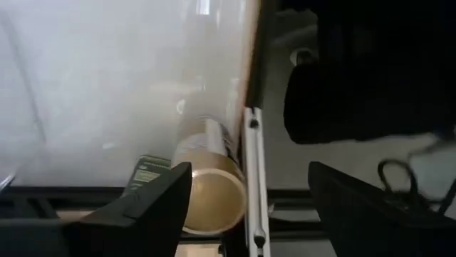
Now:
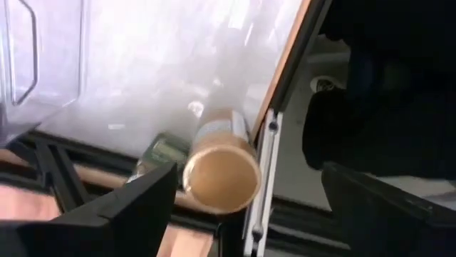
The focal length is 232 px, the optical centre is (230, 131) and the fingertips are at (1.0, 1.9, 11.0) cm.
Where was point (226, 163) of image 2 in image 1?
[209, 185]
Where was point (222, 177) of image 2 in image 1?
[209, 199]
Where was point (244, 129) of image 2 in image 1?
[221, 141]
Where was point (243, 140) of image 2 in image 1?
[222, 156]
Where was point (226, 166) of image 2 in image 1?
[210, 188]
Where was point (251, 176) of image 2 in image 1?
[237, 193]
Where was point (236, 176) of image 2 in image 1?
[222, 196]
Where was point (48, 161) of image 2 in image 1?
[29, 218]
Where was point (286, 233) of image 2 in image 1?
[295, 221]
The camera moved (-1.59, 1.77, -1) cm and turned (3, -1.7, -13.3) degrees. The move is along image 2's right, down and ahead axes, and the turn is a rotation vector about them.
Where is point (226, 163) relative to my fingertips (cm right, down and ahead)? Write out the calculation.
Same point in image 1: (209, 185)
Lens distortion: small
With the camera's turn undone = (209, 185) rotated by (-3, 1.7, 13.3) degrees = (202, 192)
Parallax in y = 192 - 163 = 29 px
Pixels from centre = 192 - 131 = 61 px
Depth = (focal length * move down - pixels from centre * move ahead) / parallax = (232 * 1.77 - 61 * (-1)) / 29 = (410.64 - (-61)) / 29 = 471.64 / 29 = 16.3 cm
Right of the camera = (x - centre x) * depth / focal length = (226 - 230) * 16.3 / 232 = -0.3 cm
Down from the camera = (y - centre y) * depth / focal length = (163 - 131) * 16.3 / 232 = 2.2 cm
Offset = (right, down, depth) - fingertips = (-0.3, 2.2, 16.3) - (1.0, 1.9, 11.0) = (-1.3, 0.3, 5.3) cm
Between the fingers? no
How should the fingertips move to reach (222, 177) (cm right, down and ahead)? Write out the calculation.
Same point in image 1: (209, 199)
Lens distortion: small
With the camera's turn undone = (209, 199) rotated by (-3, 1.7, 13.3) degrees = (199, 206)
Parallax in y = 206 - 177 = 29 px
Pixels from centre = 206 - 131 = 75 px
Depth = (focal length * move down - pixels from centre * move ahead) / parallax = (232 * 1.77 - 75 * (-1)) / 29 = (410.64 - (-75)) / 29 = 485.64 / 29 = 16.7 cm
Right of the camera = (x - centre x) * depth / focal length = (222 - 230) * 16.7 / 232 = -0.6 cm
Down from the camera = (y - centre y) * depth / focal length = (177 - 131) * 16.7 / 232 = 3.3 cm
Offset = (right, down, depth) - fingertips = (-0.6, 3.3, 16.7) - (1.0, 1.9, 11.0) = (-1.6, 1.4, 5.7) cm
Between the fingers? no
